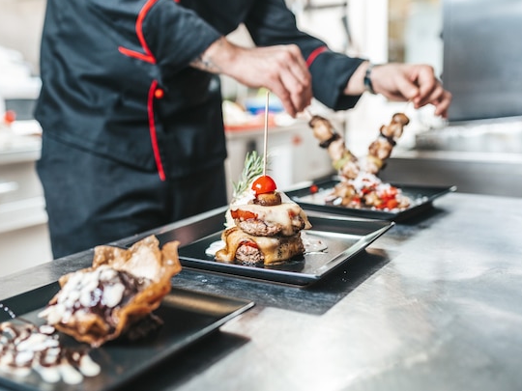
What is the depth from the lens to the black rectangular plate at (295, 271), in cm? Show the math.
Edges: (179, 258), (393, 224)
Physical span across the view ~ 37.6 cm
Apparent span = sqrt((393 - 179)**2 + (258 - 224)**2) = 217 px
Focal length ~ 590 px
Depth = focal length * physical span / apparent span = 590 * 37.6 / 217 = 102.2 cm
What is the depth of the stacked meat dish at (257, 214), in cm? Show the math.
Edges: (225, 228), (310, 227)
Physical span across the view ~ 13.8 cm
Apparent span = sqrt((310 - 225)**2 + (228 - 227)**2) = 85 px
Depth = focal length * physical span / apparent span = 590 * 13.8 / 85 = 95.8 cm
